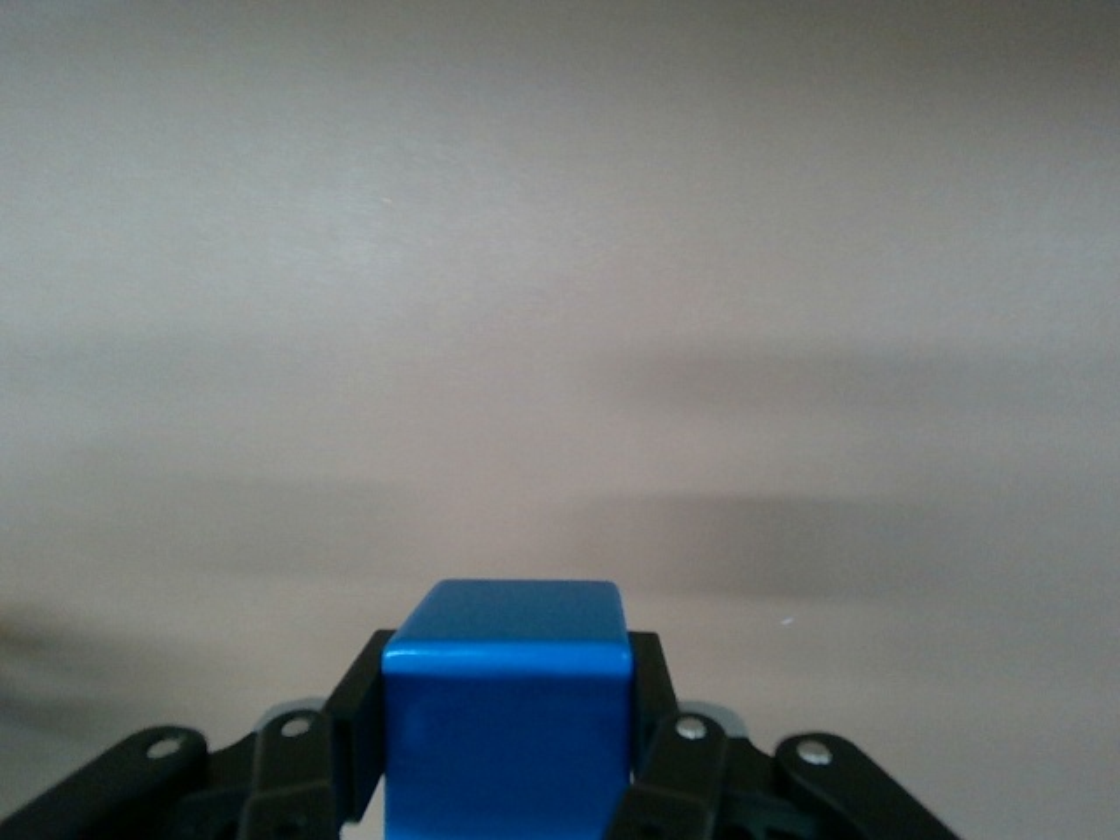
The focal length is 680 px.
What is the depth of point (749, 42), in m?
0.30
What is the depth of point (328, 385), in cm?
34.7
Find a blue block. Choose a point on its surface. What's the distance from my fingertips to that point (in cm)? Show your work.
Where the fingertips would meet: pixel (519, 669), depth ≈ 16.4 cm
Blue block: pixel (508, 672), depth ≈ 12.7 cm
Forward = object depth - fingertip depth = 12.7 - 16.4 = -3.7 cm
Right of the fingertips ≈ 0.0 cm
Down from the fingertips ≈ -1.3 cm
Total distance = √(forward² + right² + down²) = √((-3.7)² + 0.0² + (-1.3)²) = 3.9 cm
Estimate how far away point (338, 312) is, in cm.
33.9
